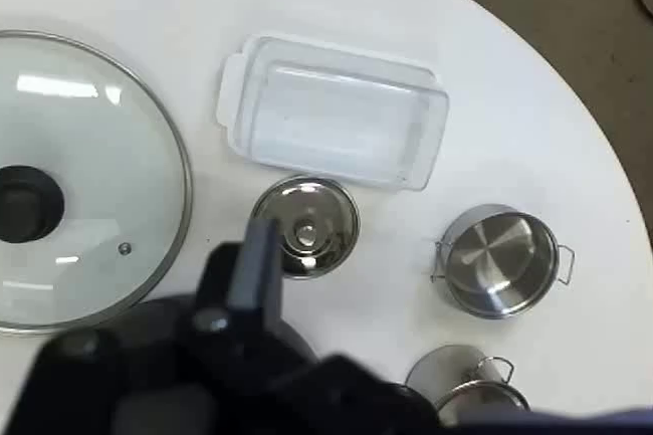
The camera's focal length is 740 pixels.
> width check, the small steel pot near 495,262 vs 20 centimeters: is it wider
1) Yes
2) No
2
> From where this photo was taken, how far away is the small steel lid near 306,223?
1) 59.1 centimeters
2) 28.9 centimeters
1
> Compute the depth of the small steel pot near 495,262 in camera coordinates.
1) 29.2 centimeters
2) 58.2 centimeters
2
> Please give distance of the small steel pot near 495,262 from the small steel lid near 306,223.
1) 6.1 centimeters
2) 9.7 centimeters
3) 3.9 centimeters
4) 15.3 centimeters
4
